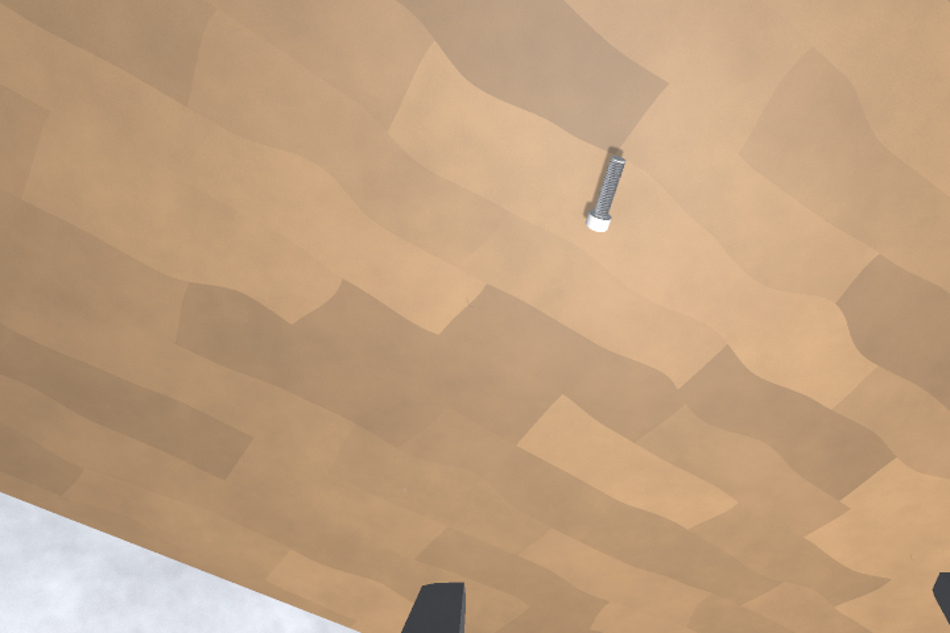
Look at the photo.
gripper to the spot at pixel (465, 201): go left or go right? Left, no doubt.
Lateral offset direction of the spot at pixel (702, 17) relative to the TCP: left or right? right
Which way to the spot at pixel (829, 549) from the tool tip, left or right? It's right for the spot at pixel (829, 549).
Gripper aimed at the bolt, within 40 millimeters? Yes.
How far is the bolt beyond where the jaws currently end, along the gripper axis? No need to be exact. Estimated 250 millimeters.
